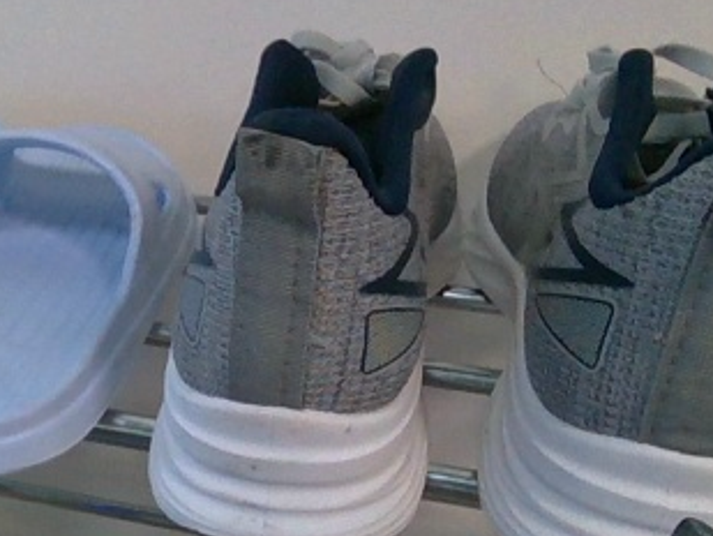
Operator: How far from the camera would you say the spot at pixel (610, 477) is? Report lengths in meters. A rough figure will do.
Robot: 0.24 m
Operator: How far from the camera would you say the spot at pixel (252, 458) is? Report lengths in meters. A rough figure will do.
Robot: 0.25 m
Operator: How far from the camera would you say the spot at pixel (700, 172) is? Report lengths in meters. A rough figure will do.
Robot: 0.21 m
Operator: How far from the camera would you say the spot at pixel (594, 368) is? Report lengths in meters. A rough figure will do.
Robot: 0.24 m
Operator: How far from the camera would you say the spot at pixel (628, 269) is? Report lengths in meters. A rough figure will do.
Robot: 0.23 m
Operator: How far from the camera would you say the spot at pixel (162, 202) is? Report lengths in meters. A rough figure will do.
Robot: 0.37 m
